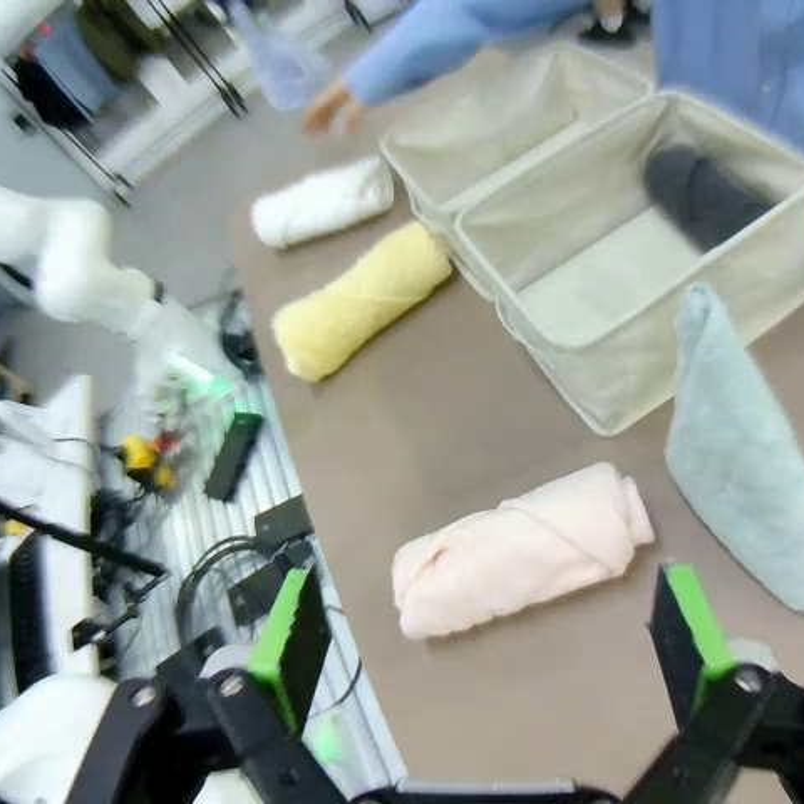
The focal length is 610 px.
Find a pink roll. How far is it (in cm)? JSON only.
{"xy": [566, 536], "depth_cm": 44.5}
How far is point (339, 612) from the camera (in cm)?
73.3
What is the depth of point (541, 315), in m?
0.640
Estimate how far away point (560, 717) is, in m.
0.449
